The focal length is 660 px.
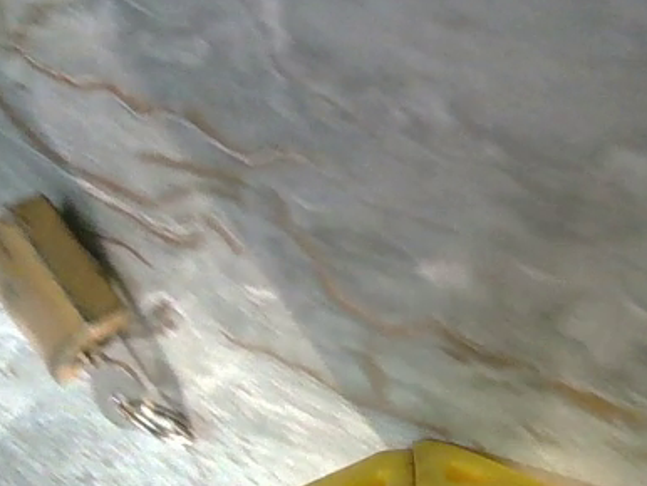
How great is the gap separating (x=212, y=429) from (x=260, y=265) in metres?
0.046

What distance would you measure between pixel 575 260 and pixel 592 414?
1.9cm

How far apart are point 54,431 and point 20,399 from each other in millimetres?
15

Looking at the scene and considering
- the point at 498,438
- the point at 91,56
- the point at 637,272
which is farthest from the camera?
the point at 91,56

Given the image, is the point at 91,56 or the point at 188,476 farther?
the point at 188,476

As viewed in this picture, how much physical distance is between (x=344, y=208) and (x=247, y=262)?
0.076 feet

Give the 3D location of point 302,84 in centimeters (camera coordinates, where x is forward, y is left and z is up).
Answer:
(7.7, 0.2, 1.9)

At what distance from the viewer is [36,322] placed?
123 mm

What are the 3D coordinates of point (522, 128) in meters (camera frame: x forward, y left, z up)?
(0.061, -0.019, 0.011)

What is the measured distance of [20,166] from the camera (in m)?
0.130

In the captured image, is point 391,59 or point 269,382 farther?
point 269,382

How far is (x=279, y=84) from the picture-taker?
7.9 centimetres

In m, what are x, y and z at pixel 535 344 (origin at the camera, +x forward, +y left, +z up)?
(0.071, -0.024, -0.011)

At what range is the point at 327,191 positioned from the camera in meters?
0.082

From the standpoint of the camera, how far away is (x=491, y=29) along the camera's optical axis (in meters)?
0.059

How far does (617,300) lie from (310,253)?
0.134 ft

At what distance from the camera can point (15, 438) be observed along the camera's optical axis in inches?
8.17

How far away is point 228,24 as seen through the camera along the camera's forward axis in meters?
0.081

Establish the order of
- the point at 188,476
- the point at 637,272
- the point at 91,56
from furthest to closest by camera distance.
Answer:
the point at 188,476
the point at 91,56
the point at 637,272

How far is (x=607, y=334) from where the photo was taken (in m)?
0.065

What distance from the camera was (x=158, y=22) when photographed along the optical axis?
8.9cm

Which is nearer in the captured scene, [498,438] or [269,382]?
[498,438]

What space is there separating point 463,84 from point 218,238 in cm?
4.9
